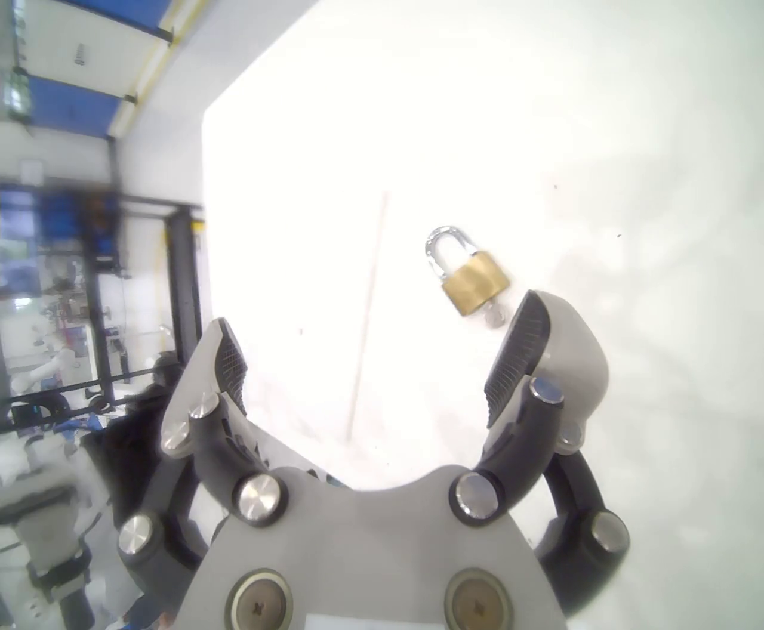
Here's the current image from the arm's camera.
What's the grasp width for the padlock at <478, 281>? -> roughly 4.3 centimetres
